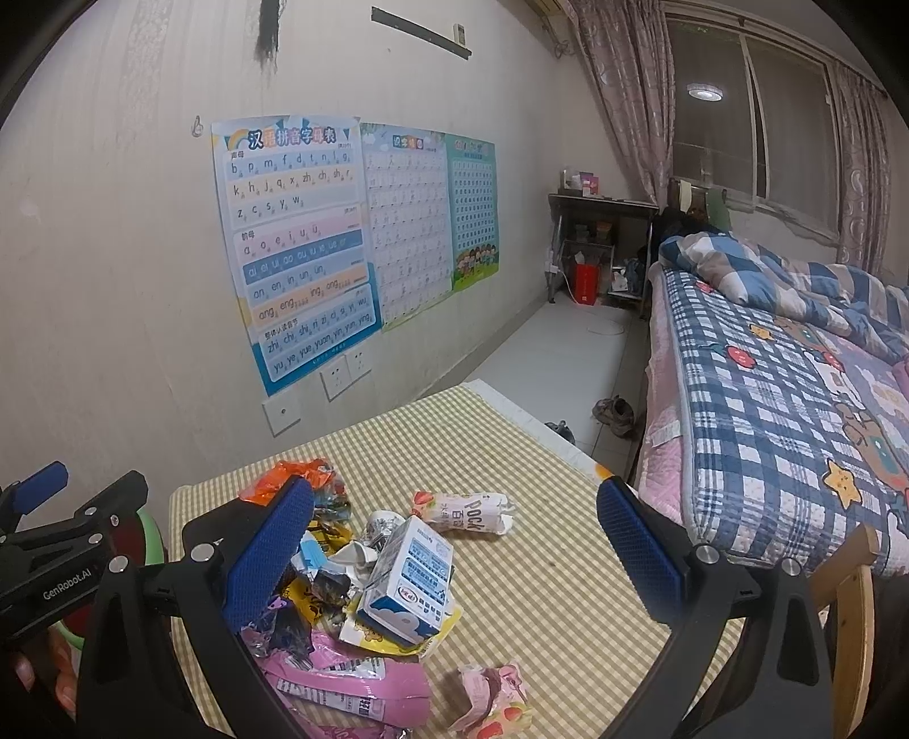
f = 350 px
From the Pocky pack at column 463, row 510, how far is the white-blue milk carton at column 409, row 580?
10.9 cm
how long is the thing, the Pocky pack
9.9 cm
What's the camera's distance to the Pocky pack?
32.0 cm
